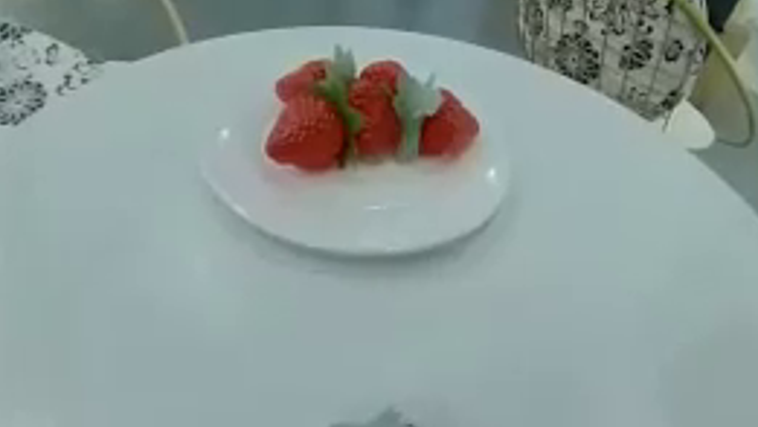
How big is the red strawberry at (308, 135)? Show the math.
Physical size: about 3.2 cm
Edges: (298, 166), (321, 97)
Size in pixels = sqrt((321 - 298)^2 + (166 - 97)^2) = 73 px
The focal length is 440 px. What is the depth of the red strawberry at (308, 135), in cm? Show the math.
Depth = focal length * physical size / size in pixels = 440 * 3.2 / 73 = 19.3 cm
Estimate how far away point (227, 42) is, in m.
0.27
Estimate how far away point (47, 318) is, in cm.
13.7
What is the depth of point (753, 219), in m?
0.24
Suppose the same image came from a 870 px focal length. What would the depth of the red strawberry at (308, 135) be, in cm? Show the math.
Depth = focal length * physical size / size in pixels = 870 * 3.2 / 73 = 38.1 cm
